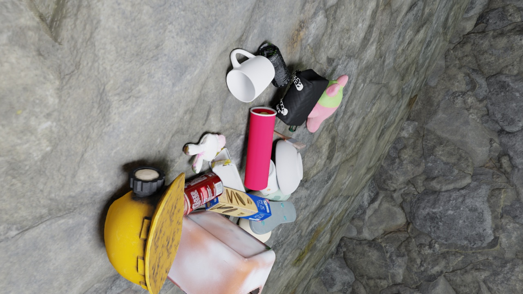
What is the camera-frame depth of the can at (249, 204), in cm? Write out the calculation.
Opposite edges: (229, 201), (267, 210)
Physical size parallel to the image plane ≈ 12.4 cm
Size in pixels = √((267 - 229)² + (210 - 201)²) = 39 px
Focal length ≈ 370 px
Depth = focal length × physical size / size in pixels = 370 × 12.4 / 39 = 117.6 cm
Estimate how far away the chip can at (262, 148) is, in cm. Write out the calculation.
Opposite edges: (263, 106), (257, 190)
Physical size parallel to the image plane ≈ 22.8 cm
Size in pixels = √((263 - 257)² + (190 - 106)²) = 84 px
Depth = focal length × physical size / size in pixels = 370 × 22.8 / 84 = 100.4 cm
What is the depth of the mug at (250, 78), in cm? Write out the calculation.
Opposite edges: (245, 50), (245, 102)
Physical size parallel to the image plane ≈ 11.8 cm
Size in pixels = 102 - 50 = 52 px
Depth = focal length × physical size / size in pixels = 370 × 11.8 / 52 = 84.0 cm
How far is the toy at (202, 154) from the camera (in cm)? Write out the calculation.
Opposite edges: (187, 155), (224, 135)
Physical size parallel to the image plane ≈ 9.9 cm
Size in pixels = √((224 - 187)² + (155 - 135)²) = 42 px
Depth = focal length × physical size / size in pixels = 370 × 9.9 / 42 = 87.2 cm
